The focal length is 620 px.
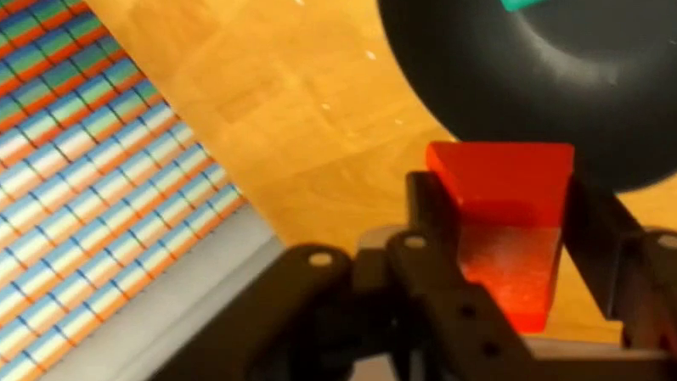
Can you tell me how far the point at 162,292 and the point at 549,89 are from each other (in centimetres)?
80.2

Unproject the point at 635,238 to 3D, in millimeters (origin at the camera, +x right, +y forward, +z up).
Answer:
(62, 126, -10)

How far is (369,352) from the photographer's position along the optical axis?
0.123 metres

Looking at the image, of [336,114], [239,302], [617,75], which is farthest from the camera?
[336,114]

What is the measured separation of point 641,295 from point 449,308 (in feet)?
0.145

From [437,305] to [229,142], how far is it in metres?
0.624

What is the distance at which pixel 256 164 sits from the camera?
0.697 metres

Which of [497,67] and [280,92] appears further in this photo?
[280,92]

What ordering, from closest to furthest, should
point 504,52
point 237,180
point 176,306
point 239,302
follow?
point 239,302
point 504,52
point 237,180
point 176,306

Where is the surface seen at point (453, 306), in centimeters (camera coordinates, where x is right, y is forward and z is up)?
(1.8, 9.7, -1.8)

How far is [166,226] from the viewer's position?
920 mm

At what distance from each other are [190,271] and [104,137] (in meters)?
0.263

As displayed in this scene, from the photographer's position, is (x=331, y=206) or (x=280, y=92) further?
(x=331, y=206)

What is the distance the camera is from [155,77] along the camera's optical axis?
2.368ft

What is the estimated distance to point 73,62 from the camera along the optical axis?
86.8 centimetres

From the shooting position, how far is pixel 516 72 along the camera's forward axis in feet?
1.122

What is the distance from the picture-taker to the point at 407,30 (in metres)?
0.332

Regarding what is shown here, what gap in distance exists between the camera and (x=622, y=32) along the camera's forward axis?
299 millimetres

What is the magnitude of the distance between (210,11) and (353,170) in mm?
188

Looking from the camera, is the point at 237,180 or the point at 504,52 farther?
the point at 237,180

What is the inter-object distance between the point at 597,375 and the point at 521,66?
0.276 metres

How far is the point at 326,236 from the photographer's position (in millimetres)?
703

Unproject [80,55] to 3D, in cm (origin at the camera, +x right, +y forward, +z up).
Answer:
(-34.6, 87.2, 18.3)
